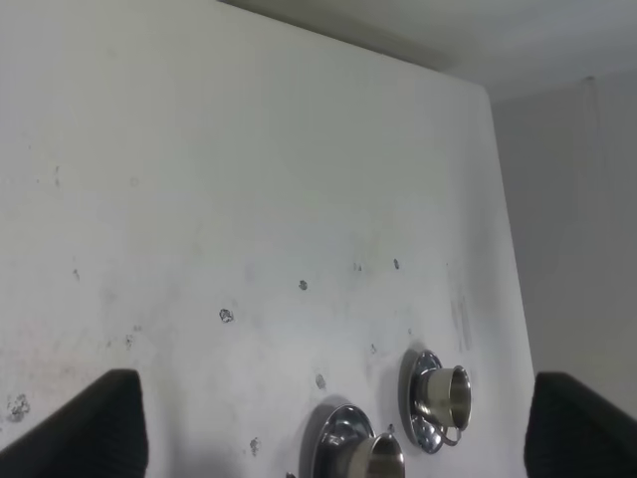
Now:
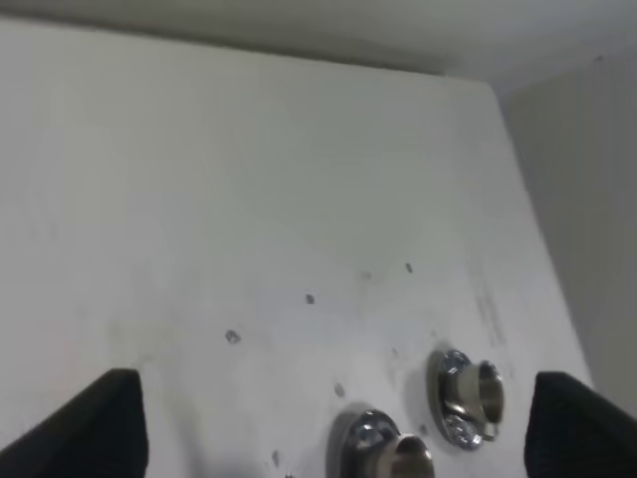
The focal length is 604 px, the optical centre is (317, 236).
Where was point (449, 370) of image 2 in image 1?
[422, 371]
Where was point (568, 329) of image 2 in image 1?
[523, 340]
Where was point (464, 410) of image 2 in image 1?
[429, 412]
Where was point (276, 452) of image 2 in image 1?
[255, 440]
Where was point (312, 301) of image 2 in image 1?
[304, 286]
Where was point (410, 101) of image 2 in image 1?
[412, 94]
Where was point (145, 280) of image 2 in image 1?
[145, 247]
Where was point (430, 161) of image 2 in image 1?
[423, 159]
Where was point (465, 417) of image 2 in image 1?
[430, 419]
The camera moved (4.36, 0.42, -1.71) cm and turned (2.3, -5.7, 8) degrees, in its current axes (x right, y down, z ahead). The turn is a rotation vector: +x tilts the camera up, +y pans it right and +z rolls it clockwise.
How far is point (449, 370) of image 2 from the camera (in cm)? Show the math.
Same point in image 1: (422, 371)
Lens distortion: small
Corrected for the turn = (422, 371) rotated by (-2.3, 5.7, -8) degrees = (507, 379)
Shift in x = 507 − 449 = 58 px
Pixels from centre = 507 − 317 = 190 px
Depth = (focal length × move right − pixels from centre × move ahead) ÷ shift = (604 × 4.36 − 190 × (-1.71)) ÷ 58 = (2633.44 − (-324.9)) ÷ 58 = 2958.34 ÷ 58 = 51.0 cm
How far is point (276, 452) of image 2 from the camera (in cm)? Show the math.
Same point in image 1: (255, 440)
Lens distortion: small
Corrected for the turn = (255, 440) rotated by (-2.3, 5.7, -8) degrees = (346, 469)
Shift in x = 346 − 276 = 70 px
Pixels from centre = 346 − 317 = 29 px
Depth = (focal length × move right − pixels from centre × move ahead) ÷ shift = (604 × 4.36 − 29 × (-1.71)) ÷ 70 = (2633.44 − (-49.59)) ÷ 70 = 2683.03 ÷ 70 = 38.3 cm
